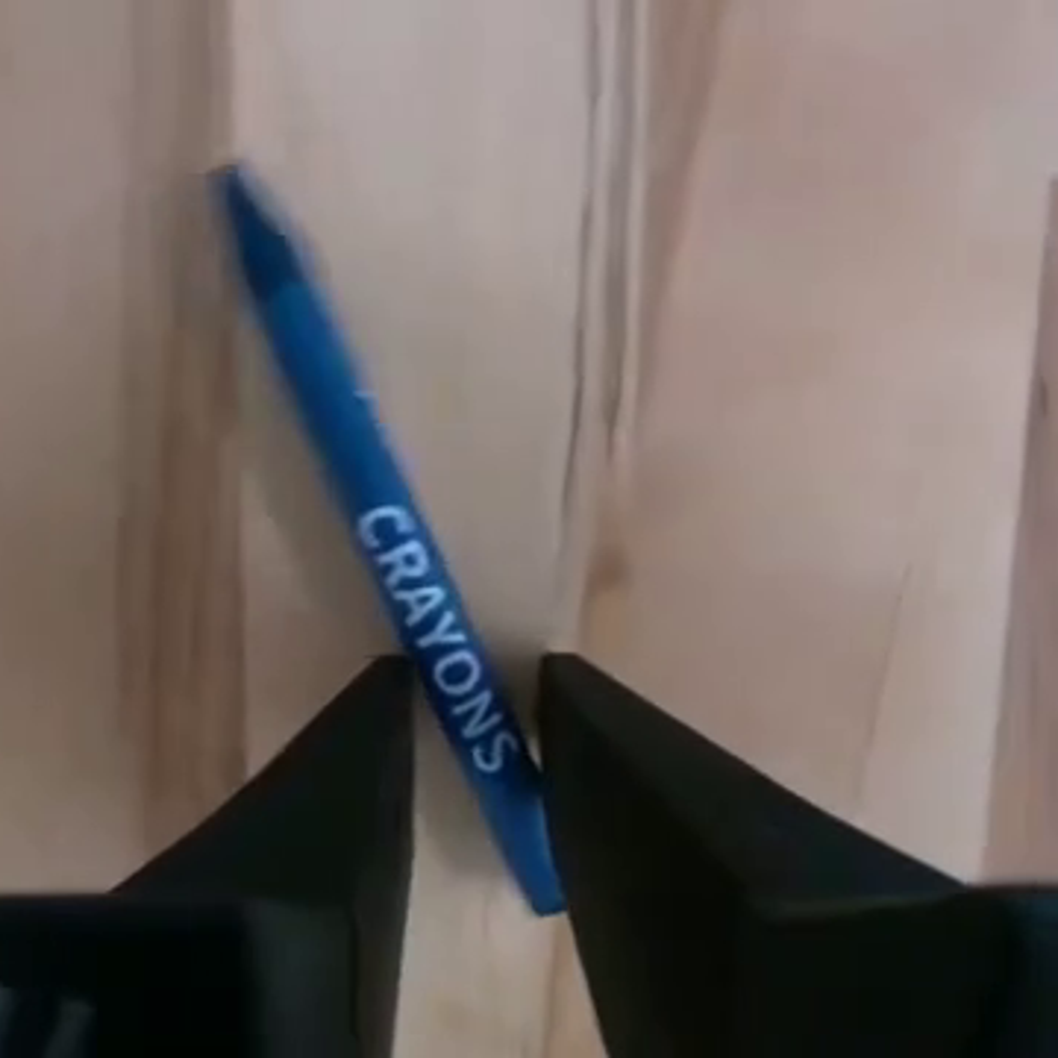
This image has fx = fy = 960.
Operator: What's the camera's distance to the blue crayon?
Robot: It's 4 inches away.
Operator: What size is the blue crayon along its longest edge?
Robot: 3 inches, roughly.
